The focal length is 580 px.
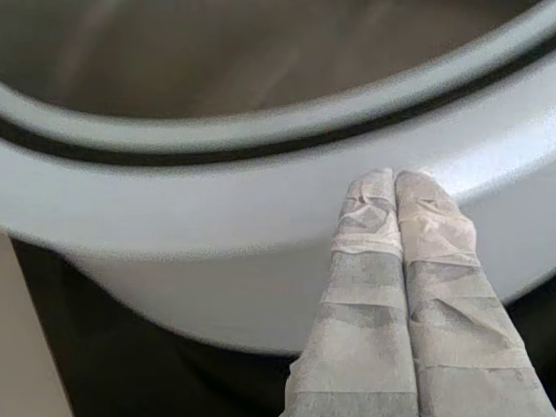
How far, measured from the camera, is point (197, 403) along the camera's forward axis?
0.775ft

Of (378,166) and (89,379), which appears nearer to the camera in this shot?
(378,166)

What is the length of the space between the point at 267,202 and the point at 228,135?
0.070ft

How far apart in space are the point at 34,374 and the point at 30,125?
145 mm

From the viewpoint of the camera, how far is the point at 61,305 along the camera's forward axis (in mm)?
286

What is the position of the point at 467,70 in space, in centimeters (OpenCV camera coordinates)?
(4.6, -3.3, 13.4)

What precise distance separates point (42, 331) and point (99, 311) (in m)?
0.031

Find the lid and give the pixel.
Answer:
(274, 30)

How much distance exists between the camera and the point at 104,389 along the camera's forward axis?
9.96 inches

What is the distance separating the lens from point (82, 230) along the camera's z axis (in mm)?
149

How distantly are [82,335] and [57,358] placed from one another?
14 millimetres

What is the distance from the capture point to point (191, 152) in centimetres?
14.7

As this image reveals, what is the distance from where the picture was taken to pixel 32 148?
16.5 cm

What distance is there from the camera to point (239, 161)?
0.141m

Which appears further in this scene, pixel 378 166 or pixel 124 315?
pixel 124 315

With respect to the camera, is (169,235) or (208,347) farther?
(208,347)

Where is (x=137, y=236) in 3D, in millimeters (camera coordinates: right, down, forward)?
(-33, 7, 144)

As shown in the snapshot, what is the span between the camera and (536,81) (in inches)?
4.96
